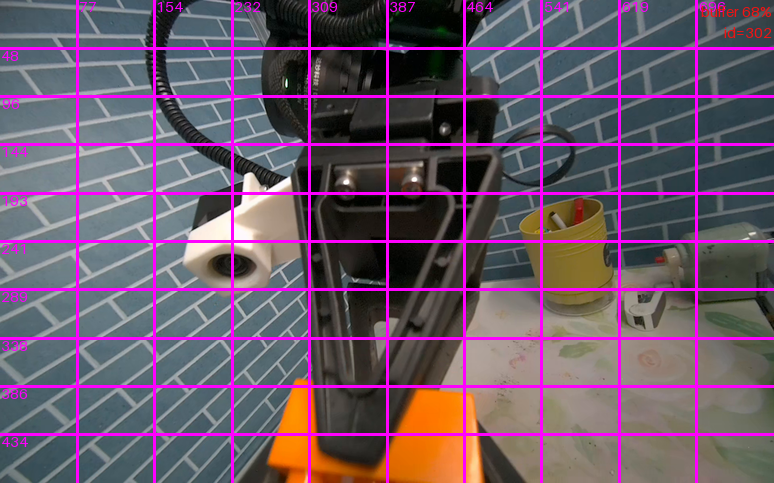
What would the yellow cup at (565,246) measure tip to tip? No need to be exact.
approx. 7 inches
